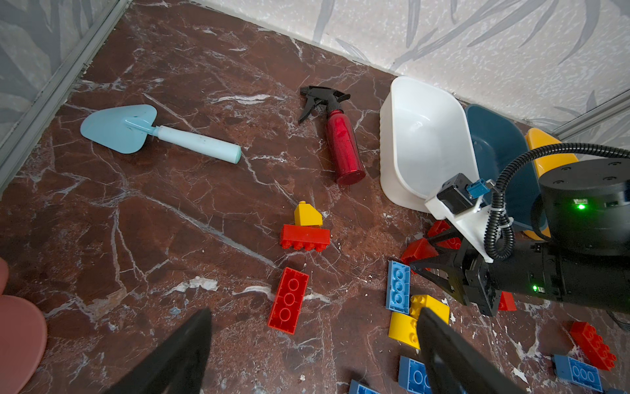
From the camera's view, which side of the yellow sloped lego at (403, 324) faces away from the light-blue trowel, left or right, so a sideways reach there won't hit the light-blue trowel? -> right
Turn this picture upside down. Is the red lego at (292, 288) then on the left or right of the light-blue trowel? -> left
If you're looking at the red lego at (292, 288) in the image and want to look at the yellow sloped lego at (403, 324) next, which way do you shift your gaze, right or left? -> right
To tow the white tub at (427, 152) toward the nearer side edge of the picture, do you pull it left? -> no
